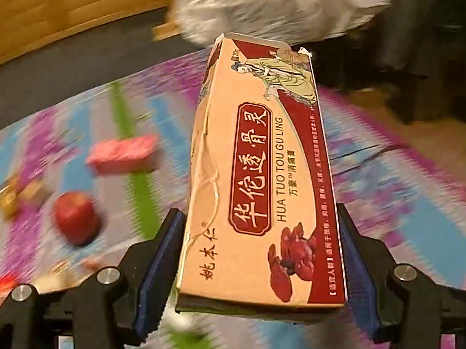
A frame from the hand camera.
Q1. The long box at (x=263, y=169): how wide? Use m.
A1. Approx. 0.050 m

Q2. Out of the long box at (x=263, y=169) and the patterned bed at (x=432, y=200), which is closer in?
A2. The long box

